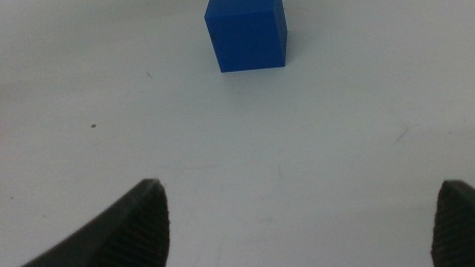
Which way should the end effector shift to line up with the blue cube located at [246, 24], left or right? left
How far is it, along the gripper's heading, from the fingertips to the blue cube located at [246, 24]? roughly 231mm
